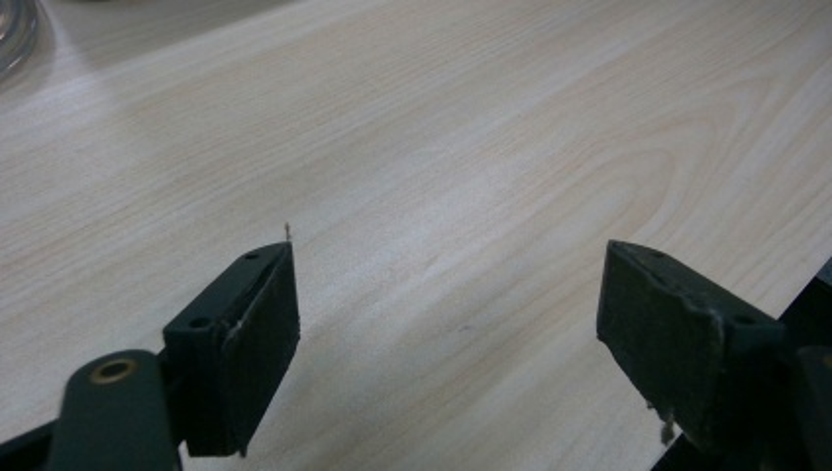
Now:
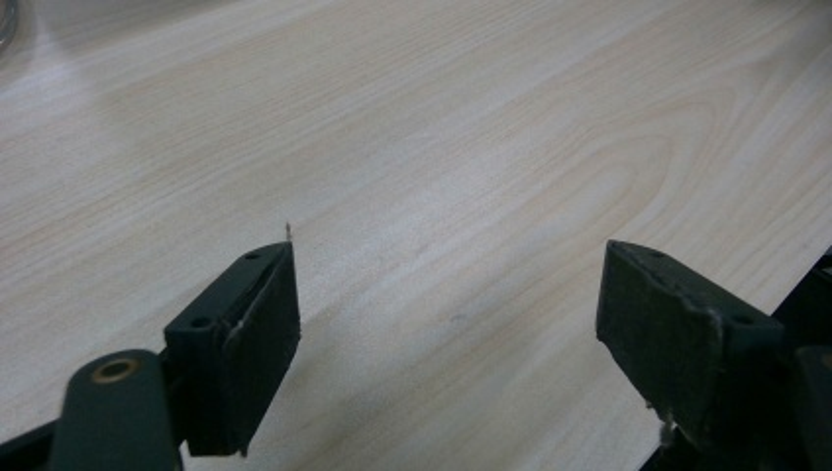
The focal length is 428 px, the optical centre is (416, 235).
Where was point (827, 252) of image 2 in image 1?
[824, 265]
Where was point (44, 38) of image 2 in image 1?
[63, 51]
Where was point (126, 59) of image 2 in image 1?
[142, 73]
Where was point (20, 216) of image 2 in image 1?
[41, 227]
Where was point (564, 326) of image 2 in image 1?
[569, 337]
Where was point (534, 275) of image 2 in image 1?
[540, 287]
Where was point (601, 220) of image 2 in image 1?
[604, 234]
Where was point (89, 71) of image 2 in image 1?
[106, 84]
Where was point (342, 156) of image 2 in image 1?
[353, 169]
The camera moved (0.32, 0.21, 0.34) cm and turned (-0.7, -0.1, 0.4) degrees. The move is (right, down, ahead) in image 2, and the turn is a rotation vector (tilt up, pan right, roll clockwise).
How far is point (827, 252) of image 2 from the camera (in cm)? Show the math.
In image 1: (824, 265)
Lens distortion: small
Without the rotation = (824, 265) rotated by (0.7, 0.1, -0.4) degrees = (825, 257)
Parallax in y = 257 - 252 = 5 px, too small to triangulate
Depth by eye ≈ 14.6 cm
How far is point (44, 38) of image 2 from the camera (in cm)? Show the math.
In image 1: (63, 51)
Lens distortion: small
Without the rotation = (63, 51) rotated by (0.7, 0.1, -0.4) degrees = (61, 48)
Parallax in x = 61 - 44 = 17 px
Pixels from centre = 61 - 416 = -355 px
Depth = (focal length * move right - pixels from centre * move ahead) / parallax = (428 * 0.32 - (-355) * 0.34) / 17 = (136.96 - (-120.7)) / 17 = 257.66 / 17 = 15.2 cm
